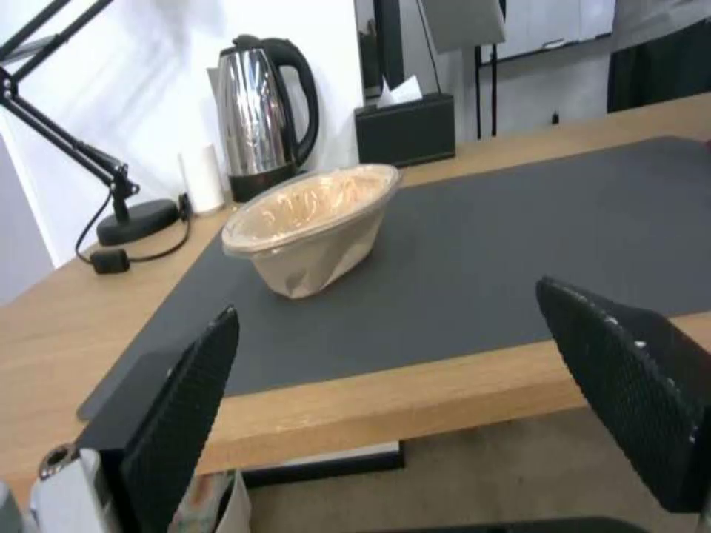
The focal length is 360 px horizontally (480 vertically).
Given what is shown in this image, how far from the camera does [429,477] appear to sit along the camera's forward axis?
122.0cm

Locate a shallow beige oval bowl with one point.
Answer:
[315,222]

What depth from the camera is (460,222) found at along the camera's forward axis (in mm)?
454

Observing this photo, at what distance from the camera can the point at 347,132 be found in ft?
2.760

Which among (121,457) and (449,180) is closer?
(121,457)

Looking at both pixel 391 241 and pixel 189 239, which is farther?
pixel 189 239

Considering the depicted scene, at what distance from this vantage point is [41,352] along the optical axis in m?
0.381

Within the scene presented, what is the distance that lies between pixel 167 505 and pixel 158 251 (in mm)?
577

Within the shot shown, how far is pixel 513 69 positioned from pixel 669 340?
3062 millimetres

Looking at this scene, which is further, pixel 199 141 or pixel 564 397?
pixel 199 141

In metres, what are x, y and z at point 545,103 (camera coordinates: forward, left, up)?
(2.740, -1.460, 0.960)

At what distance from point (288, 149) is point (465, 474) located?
3.247 ft

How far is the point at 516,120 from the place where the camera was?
110.76 inches

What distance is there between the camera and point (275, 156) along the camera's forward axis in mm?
724

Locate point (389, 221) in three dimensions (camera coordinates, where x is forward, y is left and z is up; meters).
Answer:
(0.505, -0.047, 0.050)

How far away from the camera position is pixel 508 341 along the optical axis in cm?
25.5

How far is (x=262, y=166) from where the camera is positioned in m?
0.715

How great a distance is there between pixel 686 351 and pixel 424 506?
1215mm
